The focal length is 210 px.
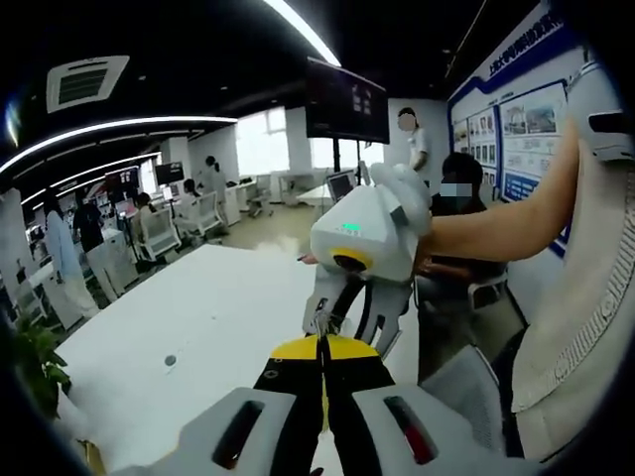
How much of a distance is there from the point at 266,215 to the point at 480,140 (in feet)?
14.338

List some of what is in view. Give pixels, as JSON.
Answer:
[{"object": "poster", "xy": [515, 119]}]

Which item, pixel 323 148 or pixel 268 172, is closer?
pixel 323 148

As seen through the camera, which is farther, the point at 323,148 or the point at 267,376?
the point at 323,148

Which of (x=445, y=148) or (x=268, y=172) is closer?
(x=445, y=148)

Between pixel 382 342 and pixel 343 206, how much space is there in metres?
0.114

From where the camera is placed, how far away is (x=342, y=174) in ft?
3.375

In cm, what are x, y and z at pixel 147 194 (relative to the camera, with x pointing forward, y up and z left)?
(201.6, 56.6, 228.0)

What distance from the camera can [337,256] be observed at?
133 mm

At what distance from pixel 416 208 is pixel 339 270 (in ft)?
0.261

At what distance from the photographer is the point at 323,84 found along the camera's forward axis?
671 millimetres

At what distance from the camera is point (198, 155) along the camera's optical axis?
5.586 m

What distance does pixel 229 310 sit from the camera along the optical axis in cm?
61.3

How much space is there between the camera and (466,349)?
264 mm

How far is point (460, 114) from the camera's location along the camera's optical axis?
2.575 meters

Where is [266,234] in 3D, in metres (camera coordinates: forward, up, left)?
(3.479, 0.059, 0.927)

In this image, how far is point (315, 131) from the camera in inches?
28.19

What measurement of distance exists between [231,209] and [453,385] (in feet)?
14.578
